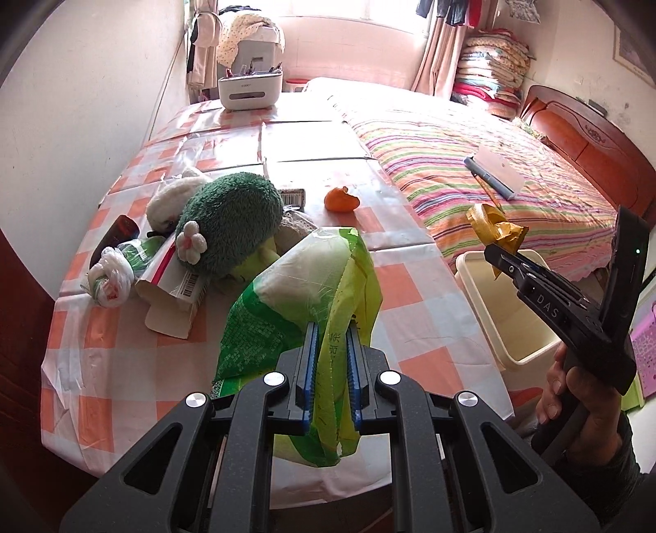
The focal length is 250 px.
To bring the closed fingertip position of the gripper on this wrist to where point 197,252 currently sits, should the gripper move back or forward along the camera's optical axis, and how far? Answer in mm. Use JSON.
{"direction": "forward", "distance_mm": 43}

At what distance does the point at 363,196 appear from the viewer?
0.381 meters

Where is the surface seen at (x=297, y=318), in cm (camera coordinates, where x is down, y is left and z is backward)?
(2.3, 1.5, -11.8)

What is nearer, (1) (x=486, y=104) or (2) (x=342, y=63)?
(1) (x=486, y=104)

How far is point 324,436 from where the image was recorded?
8.8 centimetres

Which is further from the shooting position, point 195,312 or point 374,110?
point 374,110

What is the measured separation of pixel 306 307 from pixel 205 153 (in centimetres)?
50.0

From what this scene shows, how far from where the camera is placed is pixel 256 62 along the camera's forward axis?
142.5cm

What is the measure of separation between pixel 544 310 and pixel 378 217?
261mm

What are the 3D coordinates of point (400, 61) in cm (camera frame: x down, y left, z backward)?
(-230.7, -79.0, -199.7)

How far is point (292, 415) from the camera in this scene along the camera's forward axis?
0.063 m

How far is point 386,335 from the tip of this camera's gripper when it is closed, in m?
0.121

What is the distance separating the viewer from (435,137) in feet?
2.040

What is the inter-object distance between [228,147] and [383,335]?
1.597ft

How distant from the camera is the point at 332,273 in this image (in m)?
0.117

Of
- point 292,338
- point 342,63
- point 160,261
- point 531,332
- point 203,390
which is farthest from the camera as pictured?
point 342,63

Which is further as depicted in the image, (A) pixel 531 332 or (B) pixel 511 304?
(B) pixel 511 304

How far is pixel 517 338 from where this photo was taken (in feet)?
1.231

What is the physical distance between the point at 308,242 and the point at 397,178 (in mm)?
414

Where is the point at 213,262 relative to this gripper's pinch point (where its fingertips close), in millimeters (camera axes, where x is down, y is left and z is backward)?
(-41, 91, -55)

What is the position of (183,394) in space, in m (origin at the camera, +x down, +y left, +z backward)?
(0.109, 0.128, -0.175)

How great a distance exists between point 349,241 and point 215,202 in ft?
0.402

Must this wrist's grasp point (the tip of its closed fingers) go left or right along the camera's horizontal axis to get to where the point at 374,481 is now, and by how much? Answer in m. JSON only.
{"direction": "right", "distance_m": 0.036}

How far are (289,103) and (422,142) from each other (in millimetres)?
476

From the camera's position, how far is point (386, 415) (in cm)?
6.4

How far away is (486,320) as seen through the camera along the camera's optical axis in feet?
0.800

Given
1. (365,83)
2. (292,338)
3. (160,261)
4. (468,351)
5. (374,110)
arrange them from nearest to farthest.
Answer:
(292,338) < (160,261) < (468,351) < (374,110) < (365,83)
